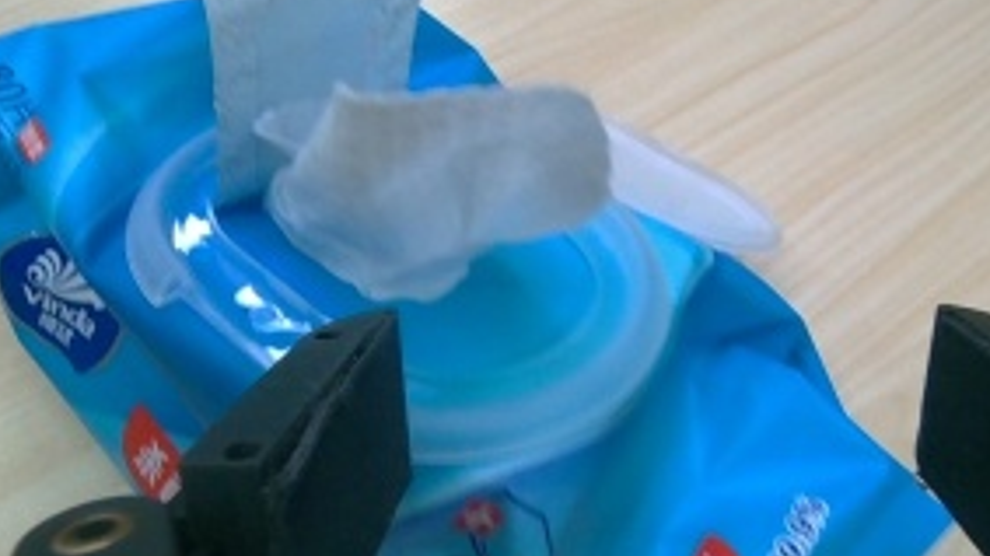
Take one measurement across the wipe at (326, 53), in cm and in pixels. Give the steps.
True size ≈ 3.5 cm
Edges: (214, 69), (412, 41)
Size in the image = √((412 − 214)² + (69 − 41)²) = 200 px
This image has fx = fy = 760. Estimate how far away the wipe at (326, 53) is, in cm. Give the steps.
Depth = focal length × true size ÷ size in the image = 760 × 3.5 ÷ 200 = 13.3 cm
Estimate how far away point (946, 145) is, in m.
0.26
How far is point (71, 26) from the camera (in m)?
0.15
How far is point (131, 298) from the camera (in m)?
0.13
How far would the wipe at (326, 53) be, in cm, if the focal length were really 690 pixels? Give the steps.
Depth = focal length × true size ÷ size in the image = 690 × 3.5 ÷ 200 = 12.1 cm
